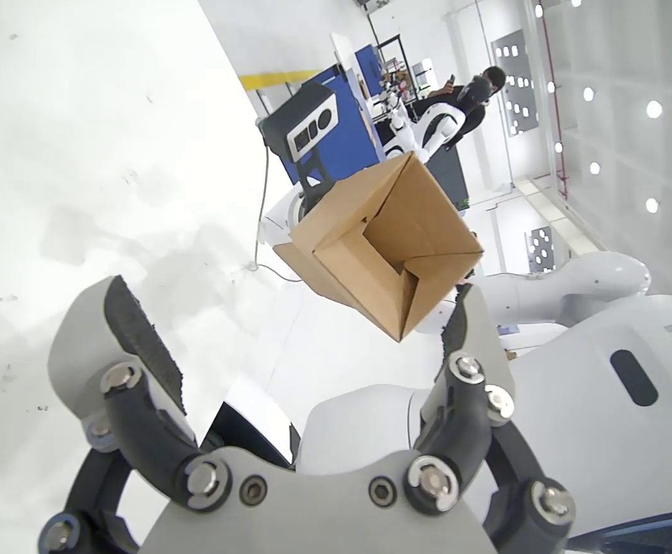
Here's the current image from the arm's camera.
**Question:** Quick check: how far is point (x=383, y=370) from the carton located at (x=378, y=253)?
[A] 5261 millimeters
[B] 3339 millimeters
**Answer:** [B] 3339 millimeters

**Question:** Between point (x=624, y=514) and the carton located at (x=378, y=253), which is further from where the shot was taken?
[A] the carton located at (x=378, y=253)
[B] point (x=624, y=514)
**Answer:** [B] point (x=624, y=514)

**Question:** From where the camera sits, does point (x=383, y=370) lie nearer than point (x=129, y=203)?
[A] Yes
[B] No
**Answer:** [B] No

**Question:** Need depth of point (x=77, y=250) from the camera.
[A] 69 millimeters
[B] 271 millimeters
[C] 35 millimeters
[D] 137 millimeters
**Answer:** [B] 271 millimeters

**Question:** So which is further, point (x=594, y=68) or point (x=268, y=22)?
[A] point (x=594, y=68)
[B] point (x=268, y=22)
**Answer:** [A] point (x=594, y=68)

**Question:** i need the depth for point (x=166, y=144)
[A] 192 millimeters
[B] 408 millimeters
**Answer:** [B] 408 millimeters

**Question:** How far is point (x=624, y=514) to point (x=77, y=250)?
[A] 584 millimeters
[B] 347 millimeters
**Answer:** [A] 584 millimeters

